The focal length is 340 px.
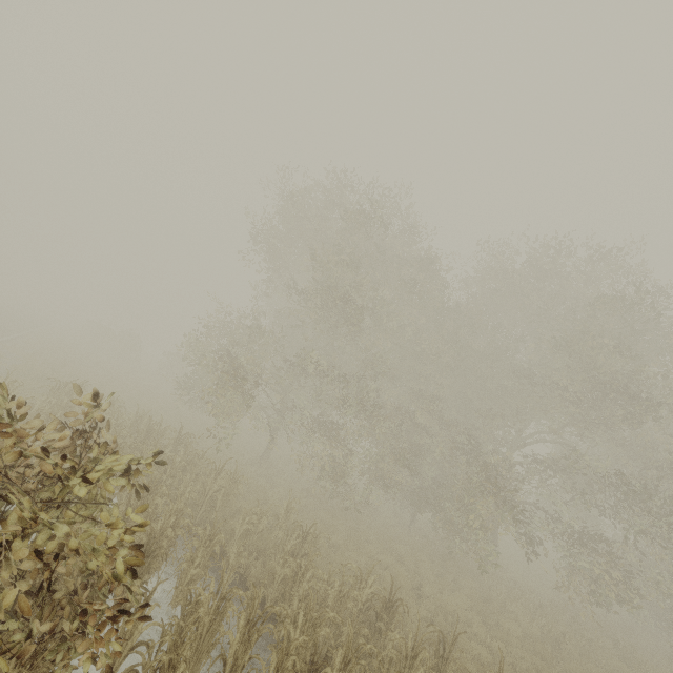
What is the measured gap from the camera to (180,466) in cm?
1108

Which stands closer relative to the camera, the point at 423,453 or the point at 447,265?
the point at 423,453

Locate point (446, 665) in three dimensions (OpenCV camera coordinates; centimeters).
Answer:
(223, 666, 682)

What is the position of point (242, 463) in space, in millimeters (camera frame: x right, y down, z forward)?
(-5047, 6796, 18047)

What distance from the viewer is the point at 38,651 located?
12.6 feet

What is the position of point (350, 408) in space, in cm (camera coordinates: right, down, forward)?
(61, 310, 1450)

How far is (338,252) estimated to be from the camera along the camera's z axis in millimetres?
16078

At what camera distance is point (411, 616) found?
30.9 feet

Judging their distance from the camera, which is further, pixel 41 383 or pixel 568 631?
pixel 41 383

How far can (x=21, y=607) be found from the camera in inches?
115

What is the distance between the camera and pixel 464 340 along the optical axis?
1906 cm

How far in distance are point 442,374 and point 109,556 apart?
1664 cm

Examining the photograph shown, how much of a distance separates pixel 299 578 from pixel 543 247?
19.5 metres

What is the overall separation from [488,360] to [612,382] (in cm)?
553

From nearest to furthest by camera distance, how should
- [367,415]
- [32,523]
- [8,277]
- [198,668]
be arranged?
[32,523] → [198,668] → [367,415] → [8,277]

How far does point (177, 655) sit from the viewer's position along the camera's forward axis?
185 inches

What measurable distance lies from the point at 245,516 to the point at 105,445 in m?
6.42

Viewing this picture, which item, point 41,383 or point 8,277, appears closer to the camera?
point 41,383

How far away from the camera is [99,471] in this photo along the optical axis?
3367 millimetres

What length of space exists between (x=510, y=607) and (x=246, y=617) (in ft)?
40.0

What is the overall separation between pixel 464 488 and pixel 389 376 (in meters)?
6.28

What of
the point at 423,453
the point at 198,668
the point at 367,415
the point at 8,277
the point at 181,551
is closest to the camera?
the point at 198,668

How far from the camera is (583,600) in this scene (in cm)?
1441
